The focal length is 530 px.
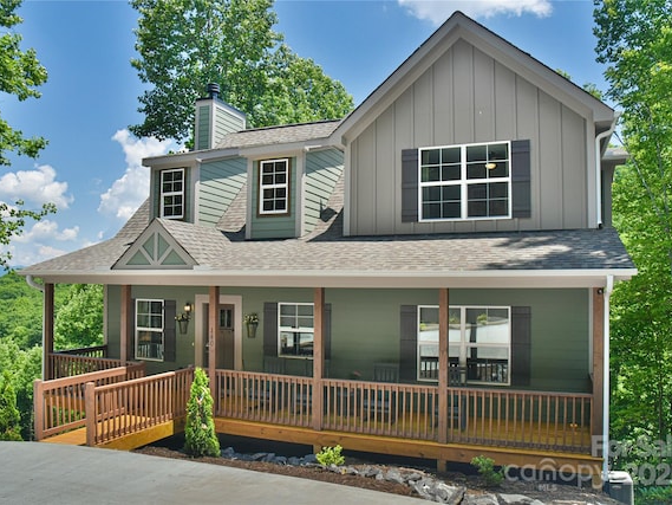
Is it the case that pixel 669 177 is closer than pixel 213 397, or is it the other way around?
pixel 213 397

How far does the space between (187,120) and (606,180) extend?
64.6 feet

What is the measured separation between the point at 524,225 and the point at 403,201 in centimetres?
238

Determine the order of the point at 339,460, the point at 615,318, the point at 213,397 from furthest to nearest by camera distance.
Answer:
1. the point at 615,318
2. the point at 213,397
3. the point at 339,460

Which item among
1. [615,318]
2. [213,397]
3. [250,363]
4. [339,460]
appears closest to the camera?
[339,460]

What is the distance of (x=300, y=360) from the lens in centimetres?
1143

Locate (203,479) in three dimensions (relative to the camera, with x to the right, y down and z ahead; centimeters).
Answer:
(-170, 291, 683)

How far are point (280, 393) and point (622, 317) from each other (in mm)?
8956

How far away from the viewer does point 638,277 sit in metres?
13.1

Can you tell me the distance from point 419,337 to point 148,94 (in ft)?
68.6

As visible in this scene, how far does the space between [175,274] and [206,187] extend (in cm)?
406

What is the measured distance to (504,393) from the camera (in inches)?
321

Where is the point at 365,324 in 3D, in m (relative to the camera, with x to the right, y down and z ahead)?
(0.60, 1.47, 10.88)

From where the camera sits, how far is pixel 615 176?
17.9 meters

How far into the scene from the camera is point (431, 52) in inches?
410

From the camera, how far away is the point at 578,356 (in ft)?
30.8

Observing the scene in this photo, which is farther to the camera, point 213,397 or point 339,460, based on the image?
point 213,397

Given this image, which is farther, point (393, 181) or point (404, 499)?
point (393, 181)

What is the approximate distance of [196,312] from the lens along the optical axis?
40.7 feet

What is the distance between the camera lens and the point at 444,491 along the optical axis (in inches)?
277

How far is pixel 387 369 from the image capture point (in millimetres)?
10493

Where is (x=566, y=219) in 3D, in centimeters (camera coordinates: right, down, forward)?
(415, -60, 961)

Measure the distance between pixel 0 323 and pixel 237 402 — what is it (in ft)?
98.0
